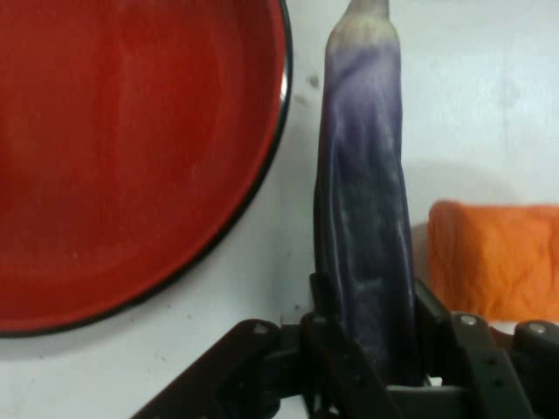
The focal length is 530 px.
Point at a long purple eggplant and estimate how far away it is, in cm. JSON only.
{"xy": [362, 192], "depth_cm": 16.5}
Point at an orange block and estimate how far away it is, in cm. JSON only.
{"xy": [493, 257], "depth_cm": 19.4}
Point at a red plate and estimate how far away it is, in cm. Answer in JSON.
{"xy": [121, 157], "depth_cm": 26.4}
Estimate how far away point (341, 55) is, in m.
0.170
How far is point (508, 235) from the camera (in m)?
0.194
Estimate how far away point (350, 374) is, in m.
0.104
